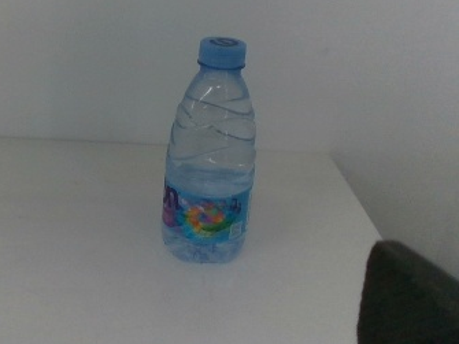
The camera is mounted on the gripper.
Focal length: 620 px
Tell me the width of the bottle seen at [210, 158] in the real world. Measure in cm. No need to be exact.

6 cm.

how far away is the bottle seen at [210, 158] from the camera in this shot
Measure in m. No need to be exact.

0.44 m.

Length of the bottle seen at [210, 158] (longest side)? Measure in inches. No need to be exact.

7 in.

